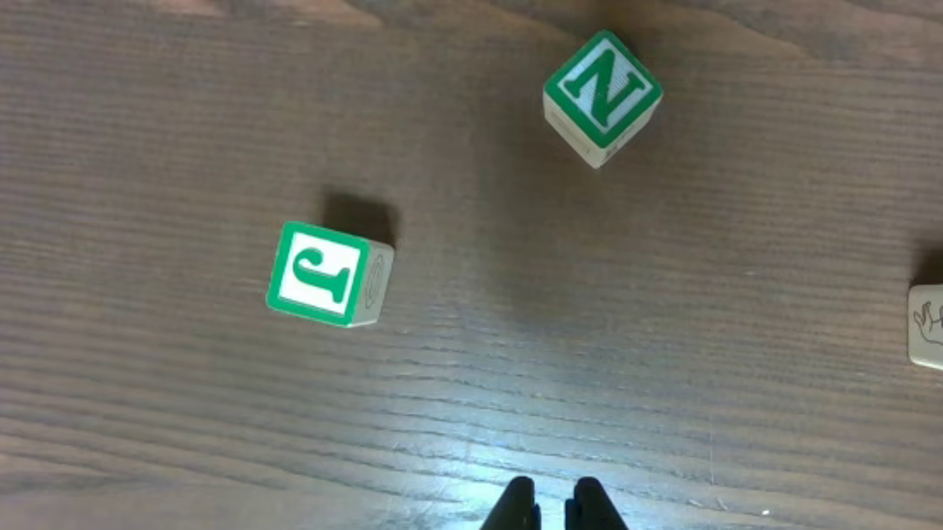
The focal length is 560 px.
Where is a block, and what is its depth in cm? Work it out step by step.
Location: (604, 94)
Edges: (566, 62), (633, 134)
Span in the image = √((633 − 566)² + (134 − 62)²) = 98 px
Real span ≈ 3.2 cm
Depth = focal length × real span / span in the image = 560 × 3.2 / 98 = 18.3 cm
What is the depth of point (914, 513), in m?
0.218
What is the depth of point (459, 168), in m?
0.214
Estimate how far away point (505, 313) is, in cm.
21.6
